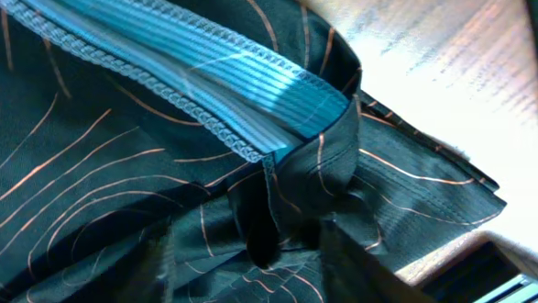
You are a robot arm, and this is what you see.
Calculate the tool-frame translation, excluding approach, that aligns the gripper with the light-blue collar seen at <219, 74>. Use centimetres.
It's 1 centimetre to the left and 5 centimetres up in the gripper's frame.

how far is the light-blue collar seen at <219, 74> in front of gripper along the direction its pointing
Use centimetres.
About 2 centimetres along the axis.

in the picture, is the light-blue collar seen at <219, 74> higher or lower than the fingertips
The light-blue collar seen at <219, 74> is higher in the picture.

